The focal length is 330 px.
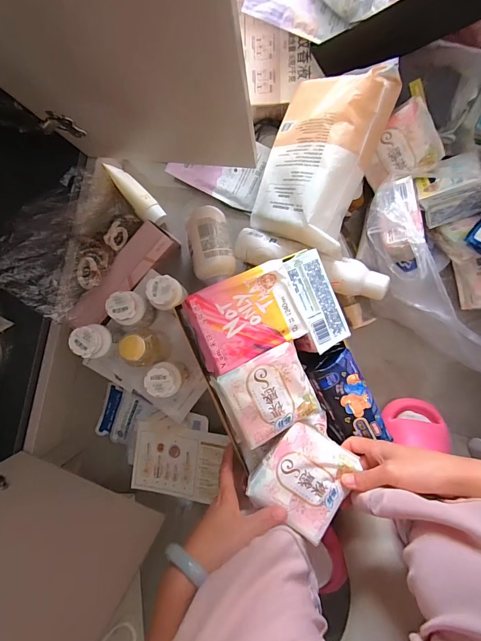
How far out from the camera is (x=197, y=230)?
1.827 feet

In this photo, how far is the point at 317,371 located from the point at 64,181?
499 millimetres

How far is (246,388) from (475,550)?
234 mm

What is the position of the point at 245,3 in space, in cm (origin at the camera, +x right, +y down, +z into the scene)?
(0.8, -46.7, 49.2)

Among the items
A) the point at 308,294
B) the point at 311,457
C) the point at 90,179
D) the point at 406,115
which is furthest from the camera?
the point at 90,179

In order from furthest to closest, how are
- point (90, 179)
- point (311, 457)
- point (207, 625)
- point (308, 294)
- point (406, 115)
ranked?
point (90, 179)
point (406, 115)
point (308, 294)
point (311, 457)
point (207, 625)

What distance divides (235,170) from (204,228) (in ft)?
0.462

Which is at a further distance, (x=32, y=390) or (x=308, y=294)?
(x=32, y=390)

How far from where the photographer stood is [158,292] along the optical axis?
46.8 centimetres

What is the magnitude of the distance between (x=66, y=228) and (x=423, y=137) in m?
0.569

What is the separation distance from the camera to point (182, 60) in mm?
533

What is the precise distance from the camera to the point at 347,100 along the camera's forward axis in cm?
43.5

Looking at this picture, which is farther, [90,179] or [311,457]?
[90,179]

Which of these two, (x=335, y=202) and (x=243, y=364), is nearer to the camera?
(x=243, y=364)

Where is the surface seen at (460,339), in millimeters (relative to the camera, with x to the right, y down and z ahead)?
(320, 27, 486)

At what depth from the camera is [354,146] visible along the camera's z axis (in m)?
0.444

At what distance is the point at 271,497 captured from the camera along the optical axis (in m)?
0.377

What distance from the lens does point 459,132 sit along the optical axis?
50.4 centimetres

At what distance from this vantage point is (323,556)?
0.492 metres

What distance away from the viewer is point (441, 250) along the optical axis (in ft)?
1.853

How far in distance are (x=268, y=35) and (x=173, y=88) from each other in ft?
0.600

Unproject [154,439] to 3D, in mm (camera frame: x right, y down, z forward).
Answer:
(-162, 226, 632)

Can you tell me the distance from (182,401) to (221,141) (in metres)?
0.471
